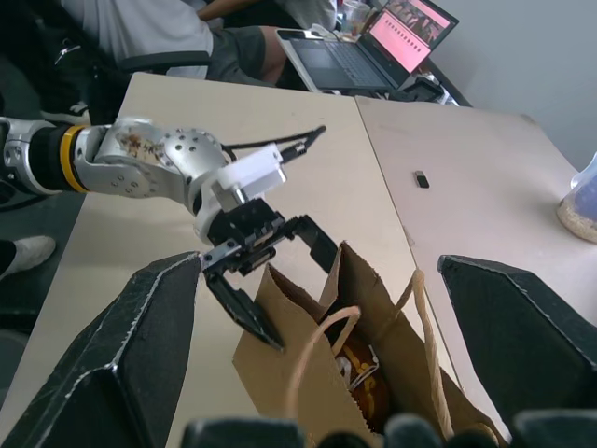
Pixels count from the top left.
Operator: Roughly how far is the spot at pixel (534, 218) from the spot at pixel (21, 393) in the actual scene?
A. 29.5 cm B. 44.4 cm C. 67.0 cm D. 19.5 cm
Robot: C. 67.0 cm
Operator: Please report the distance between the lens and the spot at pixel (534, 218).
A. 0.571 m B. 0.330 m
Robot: A. 0.571 m
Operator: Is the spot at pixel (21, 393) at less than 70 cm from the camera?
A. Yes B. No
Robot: A. Yes
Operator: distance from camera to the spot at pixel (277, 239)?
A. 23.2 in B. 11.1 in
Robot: B. 11.1 in
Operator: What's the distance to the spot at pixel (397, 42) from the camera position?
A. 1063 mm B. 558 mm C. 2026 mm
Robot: A. 1063 mm
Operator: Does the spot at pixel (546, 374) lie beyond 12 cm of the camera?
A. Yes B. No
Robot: B. No
